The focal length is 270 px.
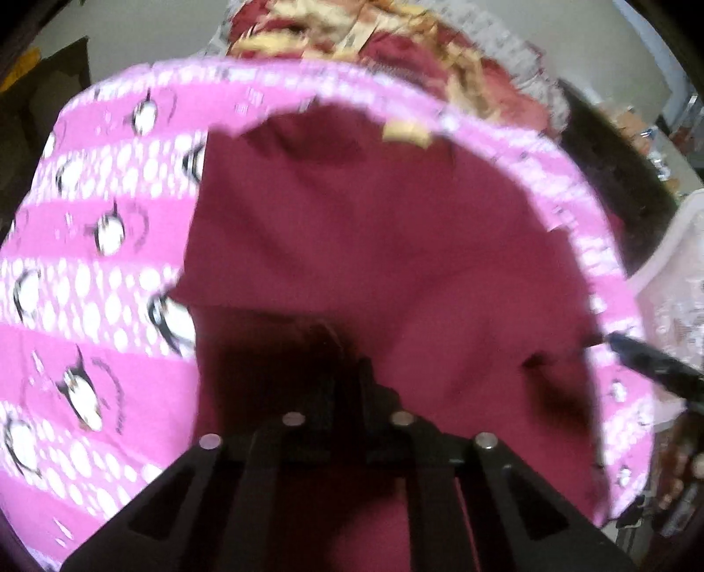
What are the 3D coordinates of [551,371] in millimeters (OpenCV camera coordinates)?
(170, 64, 173)

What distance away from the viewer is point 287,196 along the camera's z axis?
0.177 meters

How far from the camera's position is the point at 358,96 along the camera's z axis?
24.4cm

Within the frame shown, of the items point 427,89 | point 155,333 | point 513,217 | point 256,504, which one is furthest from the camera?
point 427,89

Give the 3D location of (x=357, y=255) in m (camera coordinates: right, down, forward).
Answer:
(0.006, -0.025, 0.175)

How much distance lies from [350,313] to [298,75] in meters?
0.295

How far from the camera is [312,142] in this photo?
183 millimetres

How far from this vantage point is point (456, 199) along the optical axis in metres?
0.218

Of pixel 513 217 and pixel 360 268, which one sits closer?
pixel 360 268

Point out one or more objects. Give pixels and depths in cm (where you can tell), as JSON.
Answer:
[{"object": "maroon shirt", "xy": [373, 246], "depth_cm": 17.9}, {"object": "pink penguin bedsheet", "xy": [88, 273]}, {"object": "tan neck label", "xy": [405, 132], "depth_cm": 21.4}]

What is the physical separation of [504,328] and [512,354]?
22mm

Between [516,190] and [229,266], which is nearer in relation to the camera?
[229,266]

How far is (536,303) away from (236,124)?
30.7 centimetres

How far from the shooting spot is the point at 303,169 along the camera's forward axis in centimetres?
18.6

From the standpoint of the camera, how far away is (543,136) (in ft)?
1.278

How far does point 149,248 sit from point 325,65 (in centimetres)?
35.1

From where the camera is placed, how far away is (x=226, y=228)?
0.552 feet

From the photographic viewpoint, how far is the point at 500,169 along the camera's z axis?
244 millimetres
